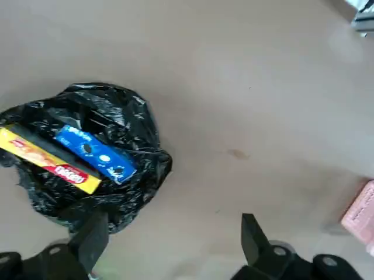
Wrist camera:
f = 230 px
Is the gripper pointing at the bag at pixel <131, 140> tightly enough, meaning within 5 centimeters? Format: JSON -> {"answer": false}
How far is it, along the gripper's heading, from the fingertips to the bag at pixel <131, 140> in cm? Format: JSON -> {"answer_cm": 31.1}
